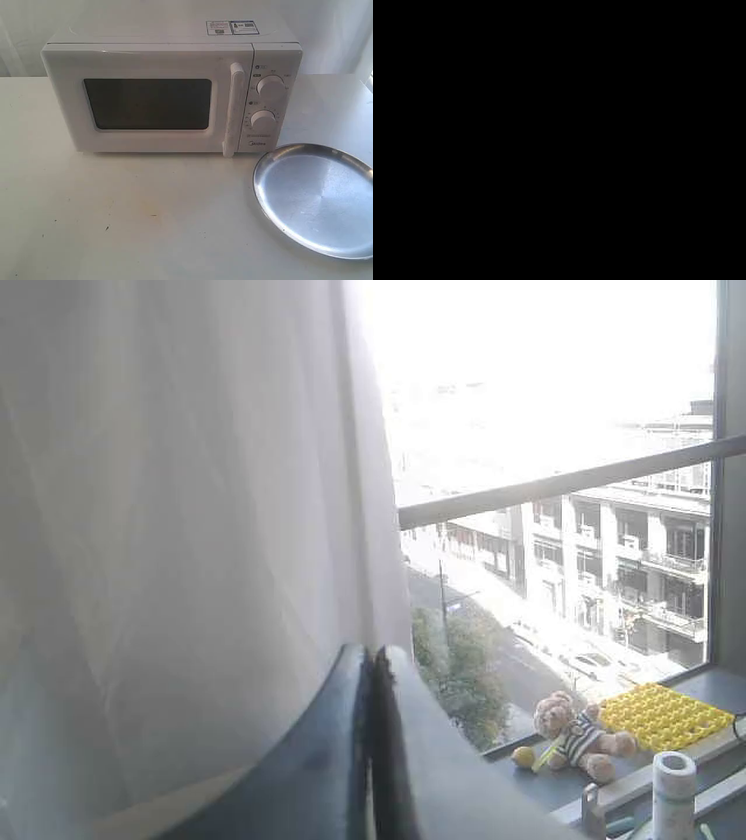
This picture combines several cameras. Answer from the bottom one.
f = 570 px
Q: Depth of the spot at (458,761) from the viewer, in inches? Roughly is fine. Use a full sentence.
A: The z-distance from the camera to the spot at (458,761) is 3 inches.
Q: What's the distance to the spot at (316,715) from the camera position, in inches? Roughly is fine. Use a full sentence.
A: In this image, the depth of the spot at (316,715) is roughly 3 inches.
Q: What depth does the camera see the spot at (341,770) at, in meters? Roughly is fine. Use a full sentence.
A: The depth of the spot at (341,770) is 0.07 meters.
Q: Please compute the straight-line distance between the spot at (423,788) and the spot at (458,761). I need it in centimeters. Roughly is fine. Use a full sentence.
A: The distance of the spot at (423,788) from the spot at (458,761) is about 1 centimeter.
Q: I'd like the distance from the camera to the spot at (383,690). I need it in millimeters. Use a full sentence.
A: The spot at (383,690) has a depth from the camera of 96 millimeters.
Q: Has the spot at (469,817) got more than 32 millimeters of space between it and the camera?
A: yes
